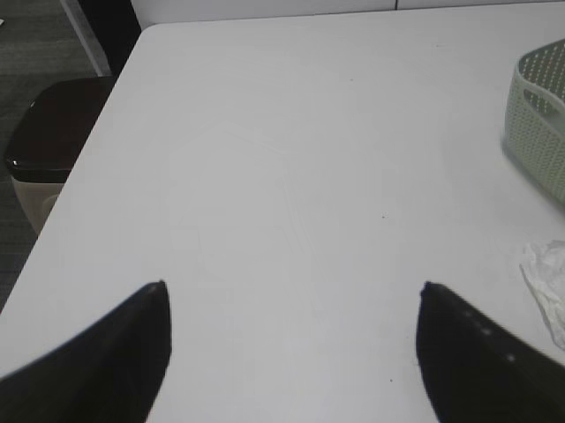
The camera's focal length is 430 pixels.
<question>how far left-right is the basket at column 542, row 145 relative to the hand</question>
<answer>The side-to-side move that centers the gripper on the basket is 0.217 meters to the right.</answer>
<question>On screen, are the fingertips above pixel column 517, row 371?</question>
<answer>Yes.</answer>
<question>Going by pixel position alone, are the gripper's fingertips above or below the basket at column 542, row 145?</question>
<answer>In the photo, the gripper's fingertips are below the basket at column 542, row 145.</answer>
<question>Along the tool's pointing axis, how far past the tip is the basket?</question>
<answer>Looking down the gripper's axis, the fingertips are behind the basket by 0.268 meters.</answer>
